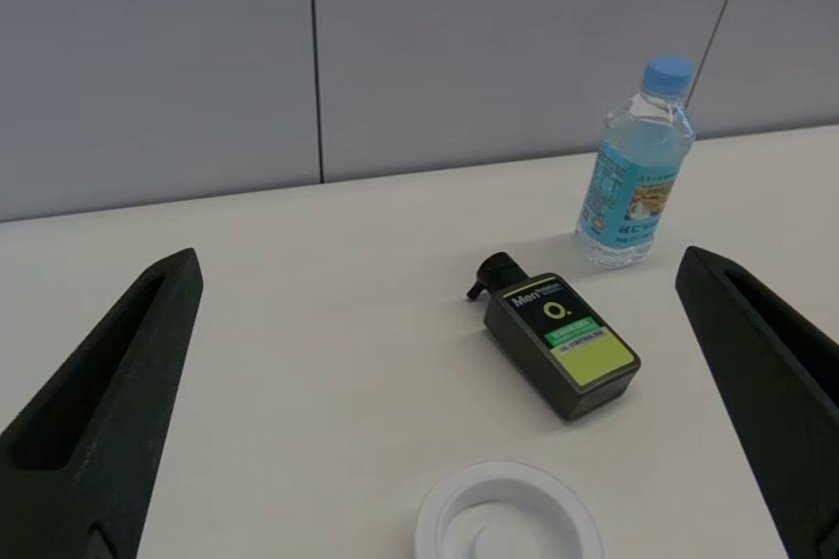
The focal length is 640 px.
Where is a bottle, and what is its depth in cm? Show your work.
Location: (650, 134)
Endpoints: (596, 263), (678, 58)
Span in the image = √((678 - 596)² + (263 - 58)²) = 221 px
Actual span ≈ 17.6 cm
Distance from the camera = focal length · actual span / span in the image = 640 · 17.6 / 221 = 51.0 cm
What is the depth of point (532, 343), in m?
0.441
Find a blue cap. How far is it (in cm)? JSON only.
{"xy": [667, 74], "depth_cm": 44.1}
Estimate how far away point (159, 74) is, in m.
0.522
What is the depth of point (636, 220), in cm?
51.3
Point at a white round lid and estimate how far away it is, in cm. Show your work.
Location: (505, 546)
Endpoints: (414, 544), (601, 544)
Span in the image = 601 - 414 = 187 px
Actual span ≈ 10.2 cm
Distance from the camera = focal length · actual span / span in the image = 640 · 10.2 / 187 = 34.9 cm
